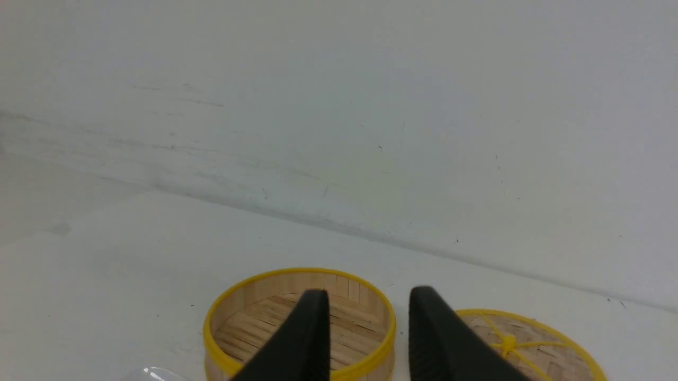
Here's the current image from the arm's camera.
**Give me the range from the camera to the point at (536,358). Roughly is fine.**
55 cm

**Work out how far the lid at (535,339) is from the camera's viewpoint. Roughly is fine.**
59 cm

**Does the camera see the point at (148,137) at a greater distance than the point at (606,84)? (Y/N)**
Y

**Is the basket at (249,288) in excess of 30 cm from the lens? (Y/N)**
Y

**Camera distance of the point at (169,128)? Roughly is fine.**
105 cm

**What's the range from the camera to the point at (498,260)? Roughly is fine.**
80 cm

